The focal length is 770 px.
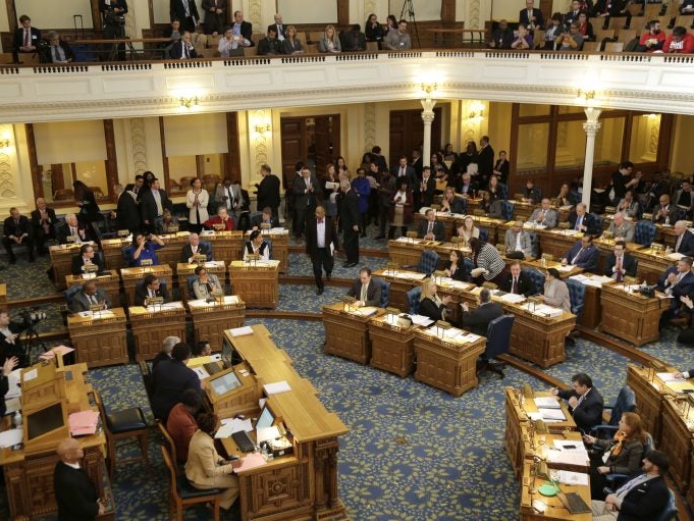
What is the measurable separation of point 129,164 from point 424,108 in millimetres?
7370

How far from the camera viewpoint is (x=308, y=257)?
633 inches

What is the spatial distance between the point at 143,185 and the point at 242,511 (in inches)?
391

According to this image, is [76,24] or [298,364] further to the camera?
[76,24]

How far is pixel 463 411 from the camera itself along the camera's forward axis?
33.1 feet

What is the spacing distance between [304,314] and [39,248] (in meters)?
6.57

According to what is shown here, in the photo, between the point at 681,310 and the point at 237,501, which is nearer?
the point at 237,501

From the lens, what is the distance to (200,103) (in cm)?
1688

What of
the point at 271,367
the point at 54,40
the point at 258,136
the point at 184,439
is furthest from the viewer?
the point at 258,136

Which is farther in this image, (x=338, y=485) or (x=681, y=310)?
(x=681, y=310)

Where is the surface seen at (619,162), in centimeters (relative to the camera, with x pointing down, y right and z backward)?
(-279, 776, -2205)

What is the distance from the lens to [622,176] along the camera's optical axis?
18134 mm

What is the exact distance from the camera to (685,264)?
11.8m

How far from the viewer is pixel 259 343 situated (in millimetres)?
9780

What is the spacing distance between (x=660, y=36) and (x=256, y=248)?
364 inches

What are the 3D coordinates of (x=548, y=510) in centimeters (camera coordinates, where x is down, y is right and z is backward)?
(218, 176, -675)

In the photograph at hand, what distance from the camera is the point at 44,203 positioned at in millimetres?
15666

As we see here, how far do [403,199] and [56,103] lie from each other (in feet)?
24.2

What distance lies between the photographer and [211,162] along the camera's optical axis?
66.1 feet

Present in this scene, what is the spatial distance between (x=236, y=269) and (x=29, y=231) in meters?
5.31

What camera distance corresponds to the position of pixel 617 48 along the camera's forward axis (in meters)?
16.6

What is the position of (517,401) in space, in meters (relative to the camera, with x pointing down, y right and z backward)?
(1.58, 1.91, -8.67)

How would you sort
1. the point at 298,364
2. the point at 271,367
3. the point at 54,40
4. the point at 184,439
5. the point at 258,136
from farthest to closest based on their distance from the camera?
the point at 258,136, the point at 54,40, the point at 298,364, the point at 271,367, the point at 184,439
